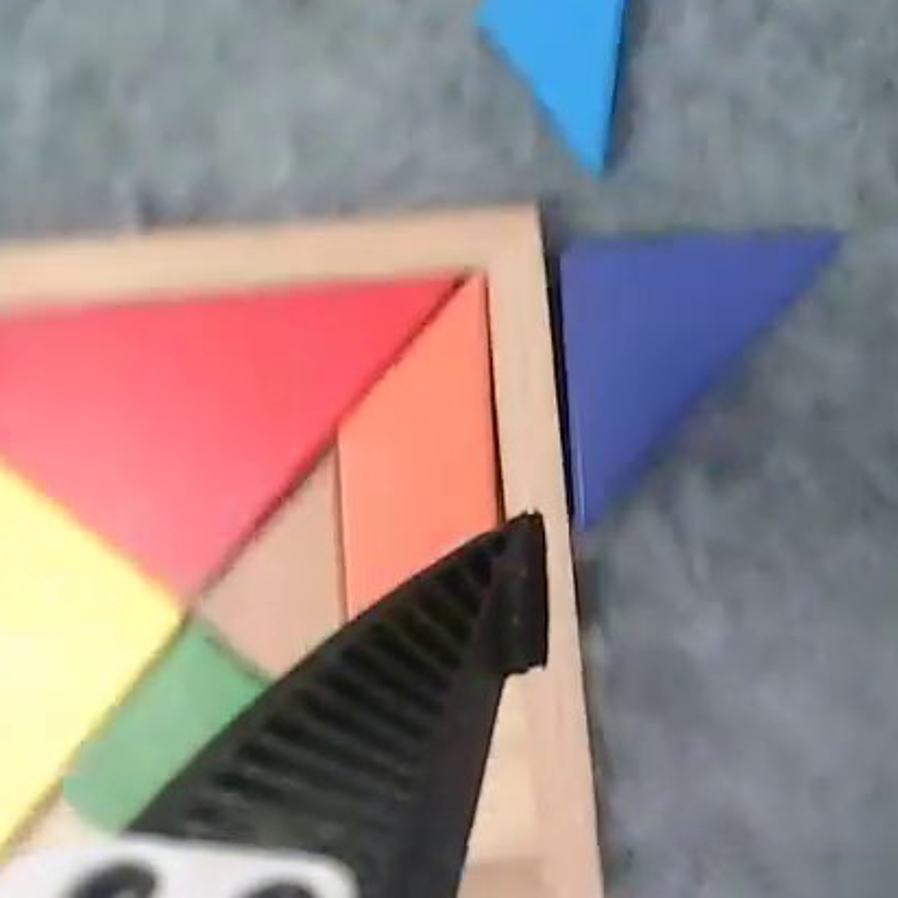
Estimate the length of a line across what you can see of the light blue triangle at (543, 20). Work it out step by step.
Actual span ~ 2.4 cm
Opposite edges: (480, 12), (625, 31)
Span in the image = sqrt((625 - 480)**2 + (31 - 12)**2) = 146 px
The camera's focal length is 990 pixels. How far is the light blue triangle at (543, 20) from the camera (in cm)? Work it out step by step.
Distance = focal length * actual span / span in the image = 990 * 2.4 / 146 = 16.3 cm
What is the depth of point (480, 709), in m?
0.105
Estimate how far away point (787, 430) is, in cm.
17.6
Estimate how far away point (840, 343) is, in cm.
17.7
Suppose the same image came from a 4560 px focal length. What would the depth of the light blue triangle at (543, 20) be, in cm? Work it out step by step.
Distance = focal length * actual span / span in the image = 4560 * 2.4 / 146 = 75.0 cm
